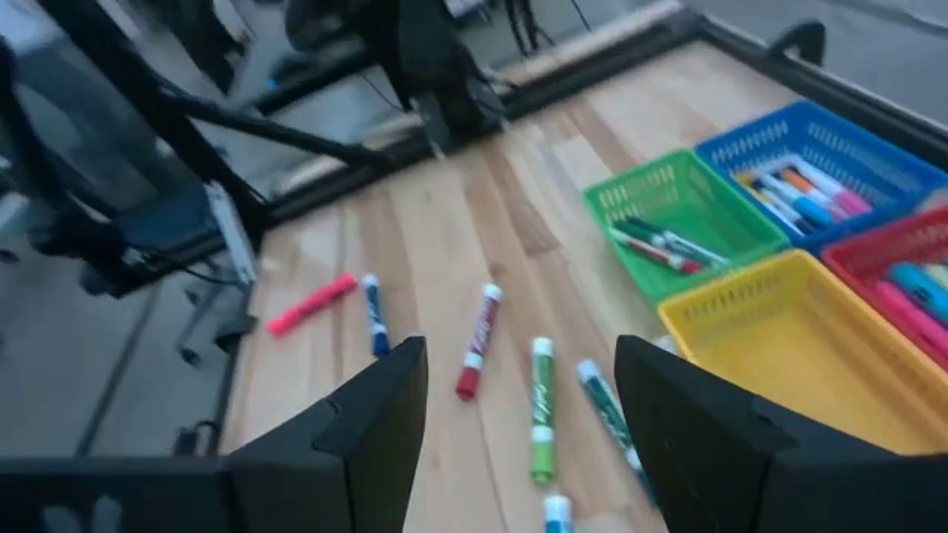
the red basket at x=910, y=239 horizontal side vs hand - Right.
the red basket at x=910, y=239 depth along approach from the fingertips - 22.6 cm.
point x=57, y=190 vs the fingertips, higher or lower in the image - Higher.
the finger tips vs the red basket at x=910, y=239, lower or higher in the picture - Lower.
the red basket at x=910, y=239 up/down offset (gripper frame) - Down: 4.2 cm.
